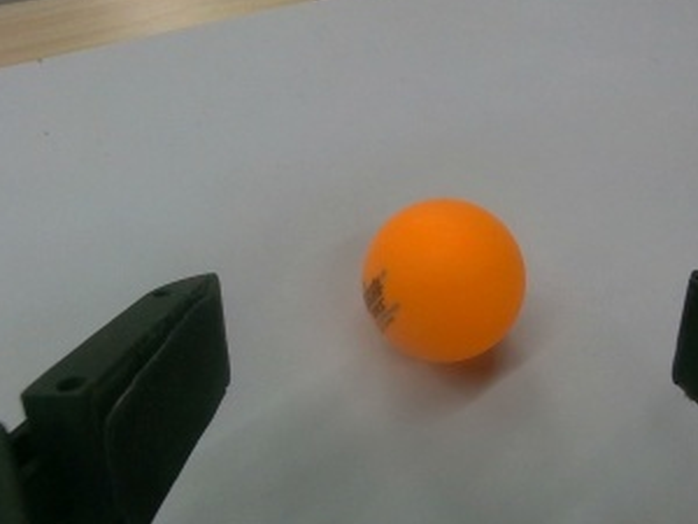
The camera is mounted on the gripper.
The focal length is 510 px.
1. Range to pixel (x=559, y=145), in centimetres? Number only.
18.6
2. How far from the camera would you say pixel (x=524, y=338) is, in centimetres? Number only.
13.8
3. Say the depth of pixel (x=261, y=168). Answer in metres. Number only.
0.179
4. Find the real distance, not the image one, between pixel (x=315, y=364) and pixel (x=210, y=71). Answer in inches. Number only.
5.5
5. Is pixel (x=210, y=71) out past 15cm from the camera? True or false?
True
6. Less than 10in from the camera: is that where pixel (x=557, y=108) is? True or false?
True
